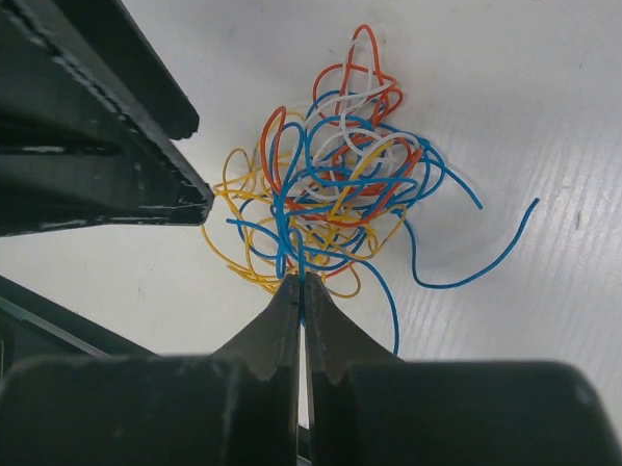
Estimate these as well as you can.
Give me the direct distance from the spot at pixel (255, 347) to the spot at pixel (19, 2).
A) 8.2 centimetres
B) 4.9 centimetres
A
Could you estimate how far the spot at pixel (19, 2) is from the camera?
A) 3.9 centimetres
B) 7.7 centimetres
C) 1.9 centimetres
B
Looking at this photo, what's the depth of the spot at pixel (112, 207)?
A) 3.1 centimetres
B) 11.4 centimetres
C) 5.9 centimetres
B
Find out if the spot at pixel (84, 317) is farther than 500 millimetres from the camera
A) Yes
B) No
B
